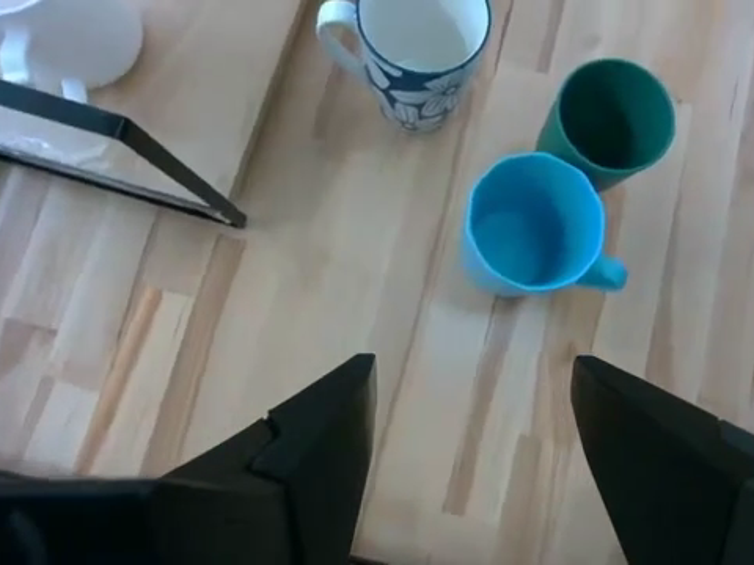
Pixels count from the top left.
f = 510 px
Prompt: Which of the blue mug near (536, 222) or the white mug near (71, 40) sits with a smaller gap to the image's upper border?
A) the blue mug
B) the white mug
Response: B

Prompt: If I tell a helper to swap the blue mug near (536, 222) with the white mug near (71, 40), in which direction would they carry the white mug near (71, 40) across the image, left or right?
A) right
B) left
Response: A

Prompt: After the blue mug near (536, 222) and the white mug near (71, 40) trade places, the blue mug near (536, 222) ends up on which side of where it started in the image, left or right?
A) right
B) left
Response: B

